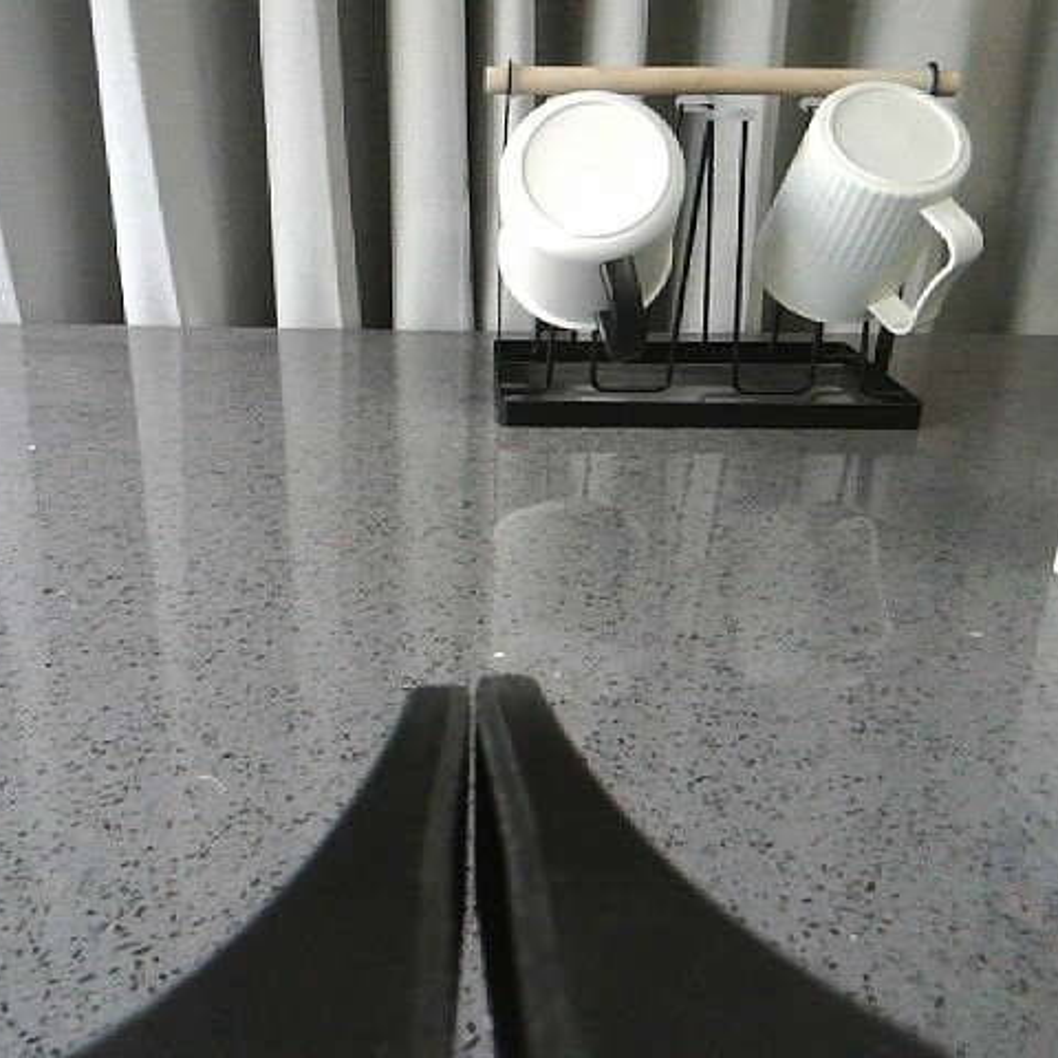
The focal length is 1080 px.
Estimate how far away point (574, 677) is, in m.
0.342
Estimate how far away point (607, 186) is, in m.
0.499
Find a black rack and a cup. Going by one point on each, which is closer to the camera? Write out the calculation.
Black rack: pixel (554, 375), depth ≈ 65.4 cm
Cup: pixel (878, 166), depth ≈ 50.4 cm
Depths: 50.4 < 65.4
Closer: cup
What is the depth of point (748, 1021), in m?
0.058
